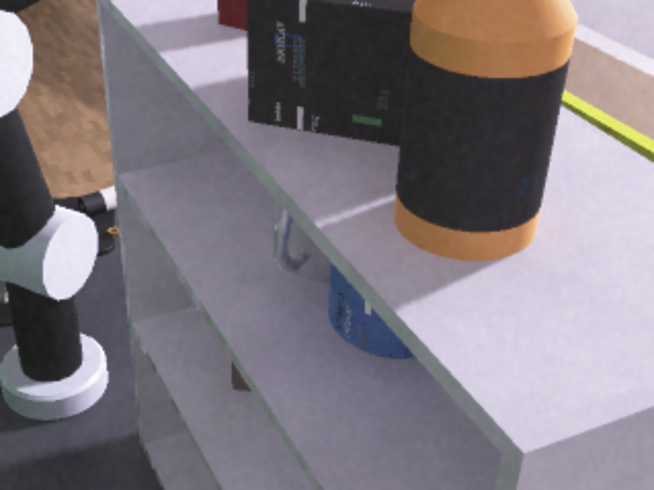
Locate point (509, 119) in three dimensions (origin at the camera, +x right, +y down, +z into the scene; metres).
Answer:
(0.071, -0.049, 0.390)

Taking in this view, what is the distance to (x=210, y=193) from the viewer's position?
0.766 meters

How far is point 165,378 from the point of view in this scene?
0.816 metres

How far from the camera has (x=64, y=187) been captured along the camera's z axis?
2.798 meters

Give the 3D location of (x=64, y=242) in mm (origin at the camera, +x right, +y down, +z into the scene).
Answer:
(-250, -2, 905)

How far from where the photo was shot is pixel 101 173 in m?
2.873

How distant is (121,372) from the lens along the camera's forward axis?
1067 mm

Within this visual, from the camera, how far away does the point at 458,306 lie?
0.401 m

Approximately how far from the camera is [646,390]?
36.3 cm

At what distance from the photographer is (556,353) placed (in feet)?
1.243
